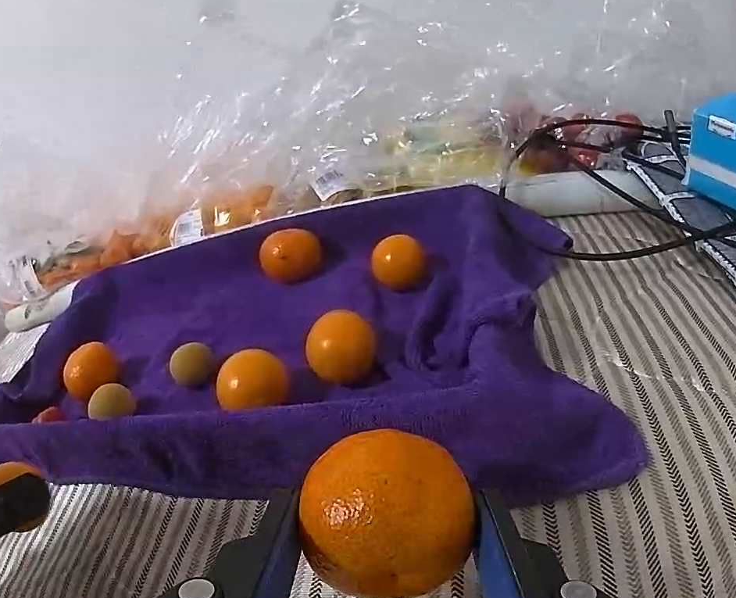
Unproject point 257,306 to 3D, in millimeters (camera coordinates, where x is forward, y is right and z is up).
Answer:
(316, -74, -4)

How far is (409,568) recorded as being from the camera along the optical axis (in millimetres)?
92

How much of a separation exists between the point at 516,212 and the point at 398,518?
24.3 centimetres

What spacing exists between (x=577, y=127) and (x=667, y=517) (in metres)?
0.295

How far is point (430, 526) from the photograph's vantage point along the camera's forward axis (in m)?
0.095

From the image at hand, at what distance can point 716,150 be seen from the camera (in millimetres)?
216

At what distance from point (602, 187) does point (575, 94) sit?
0.105 metres

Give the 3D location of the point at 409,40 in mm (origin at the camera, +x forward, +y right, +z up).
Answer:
(401, 35, 243)

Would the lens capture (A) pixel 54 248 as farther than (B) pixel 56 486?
Yes

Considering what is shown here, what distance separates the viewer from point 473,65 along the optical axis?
36.8cm

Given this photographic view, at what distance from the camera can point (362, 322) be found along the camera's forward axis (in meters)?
0.217

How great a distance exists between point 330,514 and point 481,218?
0.205 meters

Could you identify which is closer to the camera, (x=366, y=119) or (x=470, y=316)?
(x=470, y=316)

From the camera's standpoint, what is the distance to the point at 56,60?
1.502ft

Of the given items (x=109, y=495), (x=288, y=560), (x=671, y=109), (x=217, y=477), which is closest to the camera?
(x=288, y=560)

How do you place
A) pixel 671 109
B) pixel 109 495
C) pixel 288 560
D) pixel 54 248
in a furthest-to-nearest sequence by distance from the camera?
pixel 54 248
pixel 671 109
pixel 109 495
pixel 288 560

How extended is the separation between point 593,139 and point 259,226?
259 millimetres

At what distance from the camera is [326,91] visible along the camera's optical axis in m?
0.415

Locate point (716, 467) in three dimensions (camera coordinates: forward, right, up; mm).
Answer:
(129, 123, -54)

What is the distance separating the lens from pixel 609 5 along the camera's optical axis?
33.3cm

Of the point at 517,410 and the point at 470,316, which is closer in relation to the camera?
the point at 517,410

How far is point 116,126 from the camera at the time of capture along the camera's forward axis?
1.610ft

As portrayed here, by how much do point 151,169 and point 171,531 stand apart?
0.419 meters
